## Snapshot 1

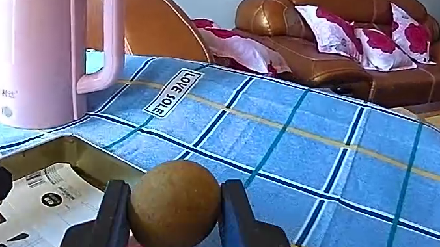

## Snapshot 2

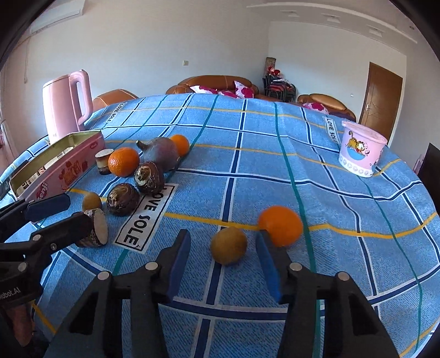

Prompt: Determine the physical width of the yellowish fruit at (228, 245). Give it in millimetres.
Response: approximately 28 mm

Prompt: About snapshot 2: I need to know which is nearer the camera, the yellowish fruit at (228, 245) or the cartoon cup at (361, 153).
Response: the yellowish fruit

